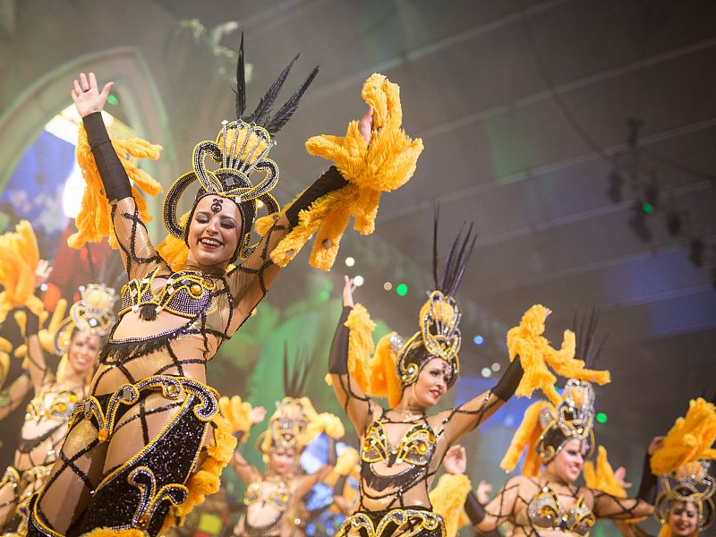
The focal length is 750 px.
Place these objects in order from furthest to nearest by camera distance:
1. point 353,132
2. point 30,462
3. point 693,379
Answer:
point 693,379, point 30,462, point 353,132

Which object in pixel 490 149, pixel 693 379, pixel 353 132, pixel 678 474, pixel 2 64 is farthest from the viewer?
pixel 693 379

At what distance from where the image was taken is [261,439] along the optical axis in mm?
5986

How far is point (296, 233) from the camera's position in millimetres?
2555

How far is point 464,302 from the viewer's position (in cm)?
928

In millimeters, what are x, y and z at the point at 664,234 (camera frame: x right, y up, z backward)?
(3558, 400, -8827)

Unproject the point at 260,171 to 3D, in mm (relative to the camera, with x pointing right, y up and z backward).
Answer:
(-351, 351, -2720)

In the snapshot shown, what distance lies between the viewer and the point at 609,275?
31.7 feet

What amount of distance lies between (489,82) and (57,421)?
4.87 m

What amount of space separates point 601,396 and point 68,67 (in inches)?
336

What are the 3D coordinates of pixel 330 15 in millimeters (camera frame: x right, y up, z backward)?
(-228, 2108, -6286)

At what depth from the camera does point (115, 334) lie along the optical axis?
7.69 ft

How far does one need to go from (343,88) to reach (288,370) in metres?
2.61

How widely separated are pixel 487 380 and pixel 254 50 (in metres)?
4.98

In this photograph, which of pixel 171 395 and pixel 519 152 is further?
pixel 519 152

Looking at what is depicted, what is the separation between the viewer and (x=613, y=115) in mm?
7389

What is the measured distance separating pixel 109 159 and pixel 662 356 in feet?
32.7

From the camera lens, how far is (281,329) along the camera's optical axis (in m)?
7.03

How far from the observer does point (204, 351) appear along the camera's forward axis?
2356 mm

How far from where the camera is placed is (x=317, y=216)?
2.61 m

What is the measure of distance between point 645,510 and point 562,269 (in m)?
5.00

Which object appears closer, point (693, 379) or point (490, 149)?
point (490, 149)

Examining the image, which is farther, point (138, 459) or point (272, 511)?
point (272, 511)
